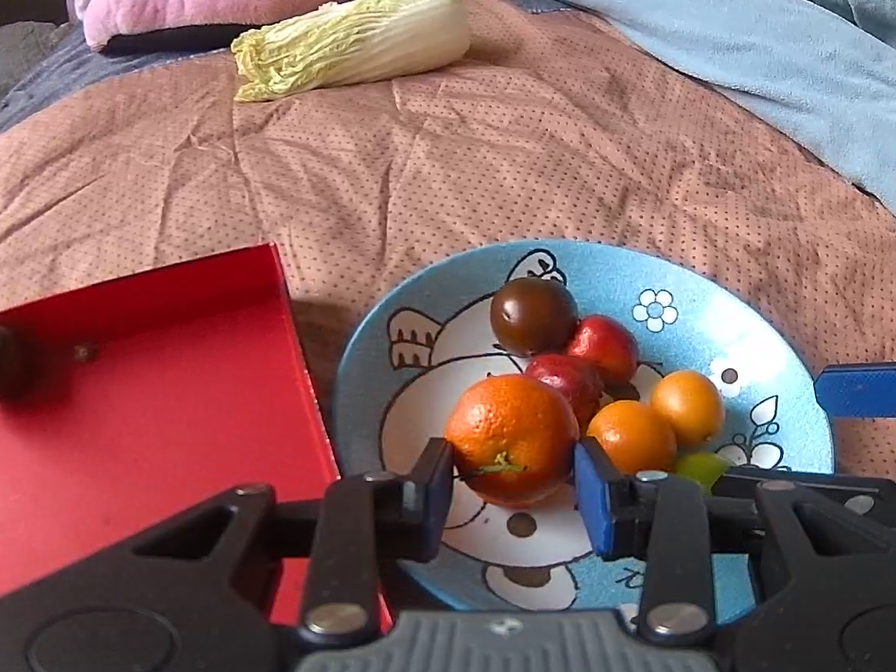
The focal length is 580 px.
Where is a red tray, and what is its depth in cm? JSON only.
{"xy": [70, 455], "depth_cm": 19.3}
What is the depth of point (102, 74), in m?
0.470
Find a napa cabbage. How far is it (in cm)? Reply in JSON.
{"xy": [352, 44], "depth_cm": 43.5}
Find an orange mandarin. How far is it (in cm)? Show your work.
Location: (512, 428)
Edge pixels: (473, 384), (551, 489)
Size in pixels = sqrt((551 - 473)**2 + (489 - 384)**2) = 131 px
Actual size ~ 3.6 cm
Distance = focal length * actual size / size in pixels = 580 * 3.6 / 131 = 15.9 cm
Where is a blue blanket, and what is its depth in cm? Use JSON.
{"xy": [814, 24], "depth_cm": 43.0}
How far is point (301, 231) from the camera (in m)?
0.314
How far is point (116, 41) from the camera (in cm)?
48.2
